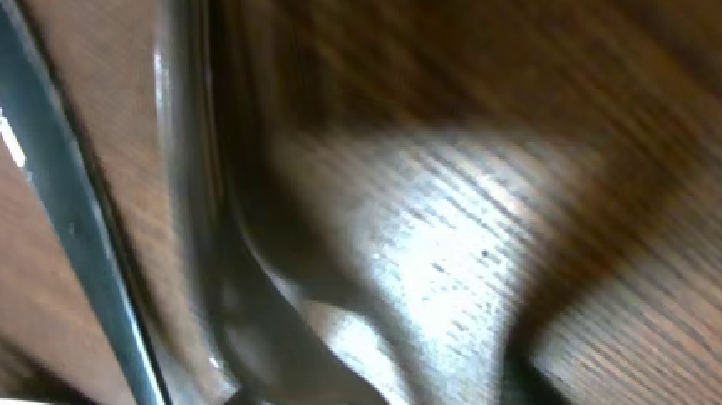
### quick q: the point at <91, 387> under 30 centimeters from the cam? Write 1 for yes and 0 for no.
1

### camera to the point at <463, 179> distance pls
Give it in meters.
0.078 meters

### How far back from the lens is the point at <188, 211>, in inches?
3.3 inches

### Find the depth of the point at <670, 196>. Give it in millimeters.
73 millimeters

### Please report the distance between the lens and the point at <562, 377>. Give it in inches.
3.8 inches

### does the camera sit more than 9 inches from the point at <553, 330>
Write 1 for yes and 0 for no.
0

